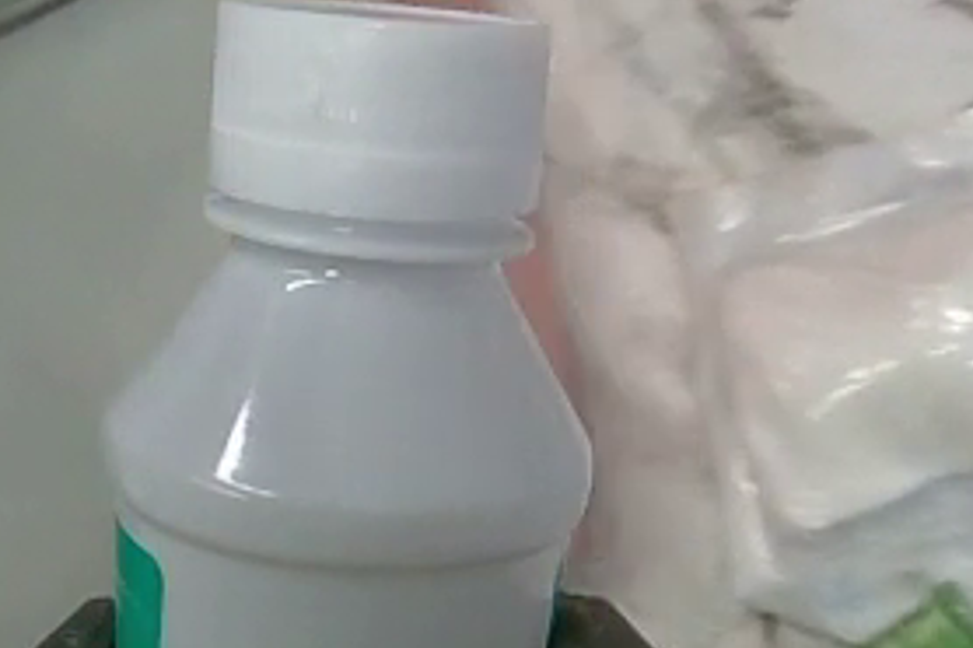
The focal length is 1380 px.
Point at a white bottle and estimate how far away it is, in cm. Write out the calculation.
Position in the image: (348, 446)
Edge pixels: (120, 556), (561, 556)
Size in pixels = 561 - 120 = 441 px
Physical size ≈ 3.8 cm
Distance from the camera = focal length * physical size / size in pixels = 1380 * 3.8 / 441 = 11.9 cm
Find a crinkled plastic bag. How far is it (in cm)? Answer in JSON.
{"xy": [932, 376], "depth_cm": 27.5}
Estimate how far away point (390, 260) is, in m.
0.111
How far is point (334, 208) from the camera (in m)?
0.109
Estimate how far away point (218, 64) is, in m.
0.114
